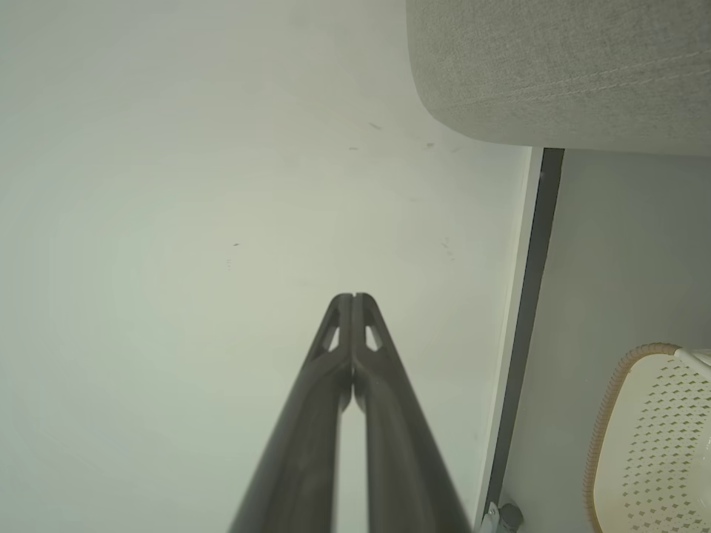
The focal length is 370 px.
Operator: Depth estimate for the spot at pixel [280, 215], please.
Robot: approximately 62.2 centimetres
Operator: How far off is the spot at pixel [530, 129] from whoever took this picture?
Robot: approximately 28.8 centimetres
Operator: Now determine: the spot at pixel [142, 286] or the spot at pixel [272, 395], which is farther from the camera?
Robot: the spot at pixel [272, 395]
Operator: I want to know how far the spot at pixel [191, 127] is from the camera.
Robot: approximately 56.5 centimetres
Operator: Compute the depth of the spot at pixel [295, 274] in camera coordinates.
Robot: approximately 66.0 centimetres
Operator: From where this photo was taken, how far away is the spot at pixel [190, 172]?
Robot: approximately 58.6 centimetres
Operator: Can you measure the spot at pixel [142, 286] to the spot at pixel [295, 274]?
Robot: approximately 26.7 centimetres
